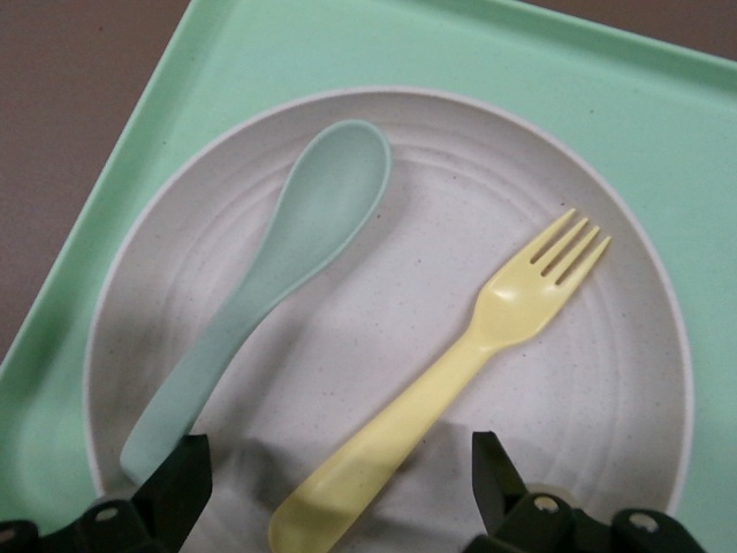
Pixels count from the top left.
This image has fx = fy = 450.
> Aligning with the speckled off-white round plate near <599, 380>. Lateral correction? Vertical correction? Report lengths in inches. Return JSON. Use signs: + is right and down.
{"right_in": 3.7, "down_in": -0.9}
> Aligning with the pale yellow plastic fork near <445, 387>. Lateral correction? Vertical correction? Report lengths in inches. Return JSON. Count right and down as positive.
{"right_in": 1.5, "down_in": -0.8}
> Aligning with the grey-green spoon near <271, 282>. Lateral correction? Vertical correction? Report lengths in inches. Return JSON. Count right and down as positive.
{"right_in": -1.0, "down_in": -2.3}
